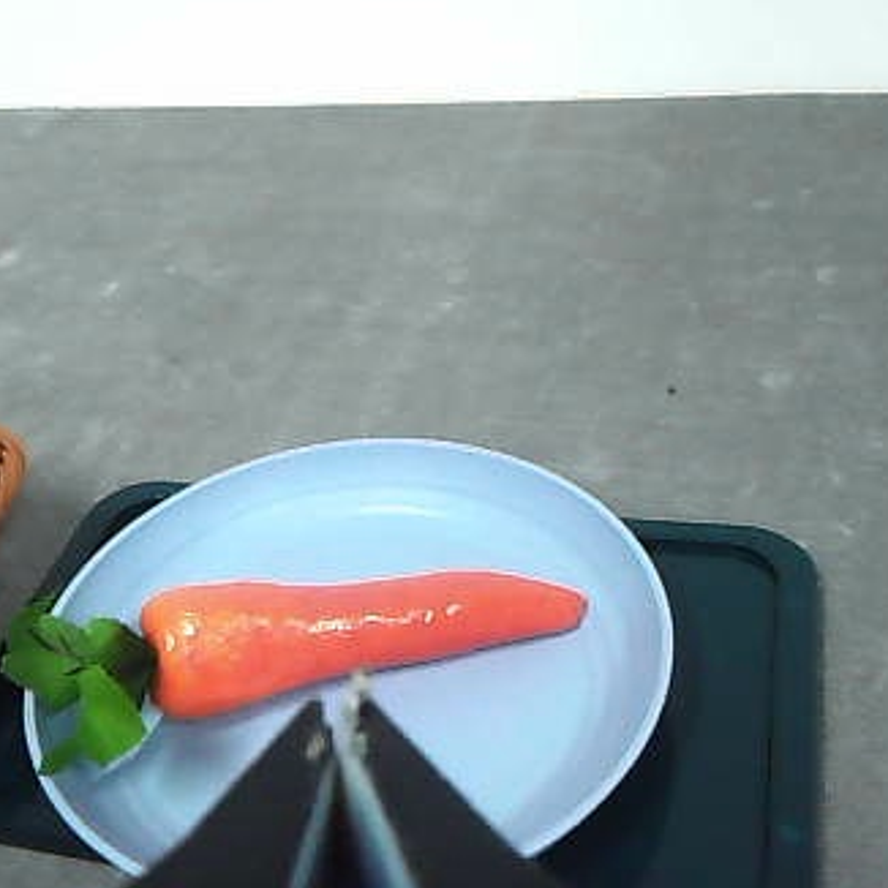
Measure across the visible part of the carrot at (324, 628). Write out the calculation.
Actual size ≈ 13.3 cm
Endpoints: (155, 657), (572, 588)
Size in pixels = √((572 - 155)² + (657 - 588)²) = 423 px
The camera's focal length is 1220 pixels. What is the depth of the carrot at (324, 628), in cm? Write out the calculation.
Distance from the camera = focal length · actual size / size in pixels = 1220 · 13.3 / 423 = 38.4 cm
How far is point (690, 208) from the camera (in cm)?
61.2
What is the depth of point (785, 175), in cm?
62.3
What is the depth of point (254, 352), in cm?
56.9
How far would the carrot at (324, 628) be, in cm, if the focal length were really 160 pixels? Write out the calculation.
Distance from the camera = focal length · actual size / size in pixels = 160 · 13.3 / 423 = 5.0 cm
